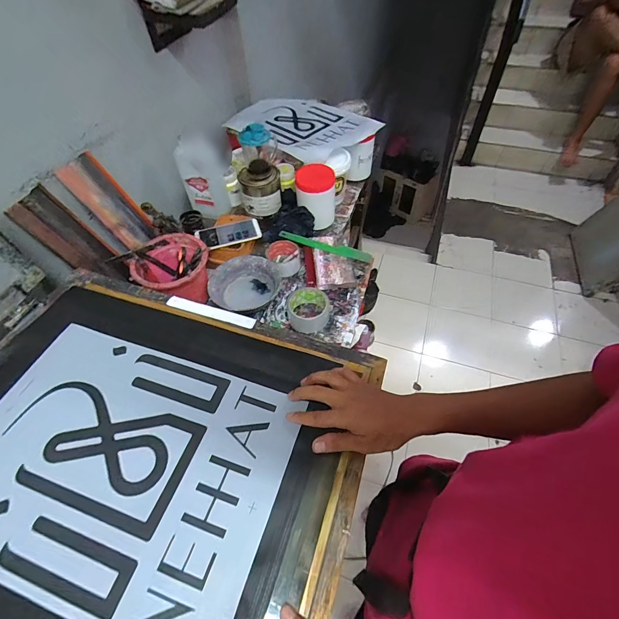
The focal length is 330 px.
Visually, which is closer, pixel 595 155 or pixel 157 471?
pixel 157 471

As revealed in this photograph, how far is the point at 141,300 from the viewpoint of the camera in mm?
596

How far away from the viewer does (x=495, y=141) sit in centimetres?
221.7

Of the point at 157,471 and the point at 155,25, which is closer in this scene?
the point at 157,471

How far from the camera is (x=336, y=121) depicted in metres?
1.004

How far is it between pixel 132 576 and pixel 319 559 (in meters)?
0.205

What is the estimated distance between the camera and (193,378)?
19.78 inches

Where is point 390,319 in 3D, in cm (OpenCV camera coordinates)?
(42.4, 5.1, 174.7)

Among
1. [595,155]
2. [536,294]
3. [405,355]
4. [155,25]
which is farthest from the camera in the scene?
[595,155]

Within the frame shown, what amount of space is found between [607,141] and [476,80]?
0.858 meters

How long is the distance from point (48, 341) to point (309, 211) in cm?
63.2

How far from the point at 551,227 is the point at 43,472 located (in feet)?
7.961

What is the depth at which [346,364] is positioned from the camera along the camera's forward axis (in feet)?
1.704

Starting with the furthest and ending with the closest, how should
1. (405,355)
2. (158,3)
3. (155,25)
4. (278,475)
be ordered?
(405,355) → (155,25) → (158,3) → (278,475)

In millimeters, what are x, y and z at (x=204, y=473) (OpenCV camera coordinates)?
(-133, 208, 425)

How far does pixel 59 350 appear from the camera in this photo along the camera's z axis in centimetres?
53.0

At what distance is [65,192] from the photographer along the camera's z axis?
0.687 m

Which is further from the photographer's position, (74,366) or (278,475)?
(74,366)

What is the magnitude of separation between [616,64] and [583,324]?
1.322 meters

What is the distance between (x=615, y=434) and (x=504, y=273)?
1.858 m

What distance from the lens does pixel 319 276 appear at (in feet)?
2.603

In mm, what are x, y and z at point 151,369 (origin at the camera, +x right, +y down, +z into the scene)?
(-243, 91, 513)

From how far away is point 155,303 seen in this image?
59.0cm
